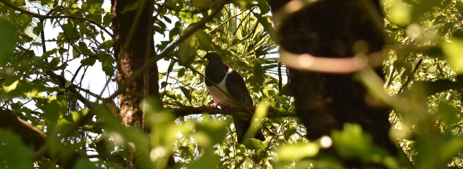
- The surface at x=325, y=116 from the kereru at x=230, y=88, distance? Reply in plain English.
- Around 2.32 m.
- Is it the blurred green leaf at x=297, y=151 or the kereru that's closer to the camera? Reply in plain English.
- The blurred green leaf, by the look of it.
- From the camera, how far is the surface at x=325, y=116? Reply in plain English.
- The surface at x=325, y=116 sits about 1.43 m away.
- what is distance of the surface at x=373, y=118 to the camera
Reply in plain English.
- Roughly 1.43 m.
